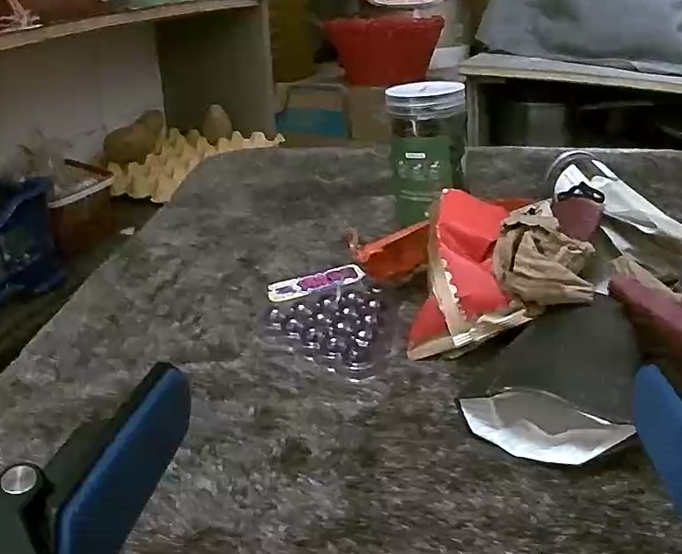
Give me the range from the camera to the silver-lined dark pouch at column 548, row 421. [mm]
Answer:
Roughly 214 mm from the viewpoint.
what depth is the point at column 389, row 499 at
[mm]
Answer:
Approximately 221 mm.
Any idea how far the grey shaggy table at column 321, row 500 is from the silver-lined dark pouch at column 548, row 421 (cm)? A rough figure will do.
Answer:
Estimated: 10 cm.
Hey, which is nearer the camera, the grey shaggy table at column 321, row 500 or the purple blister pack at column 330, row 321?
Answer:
Looks like the grey shaggy table.
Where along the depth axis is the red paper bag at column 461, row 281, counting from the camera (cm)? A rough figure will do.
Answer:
Looks like 28 cm.
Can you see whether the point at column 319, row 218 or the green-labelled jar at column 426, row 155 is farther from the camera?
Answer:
The point at column 319, row 218 is the more distant one.
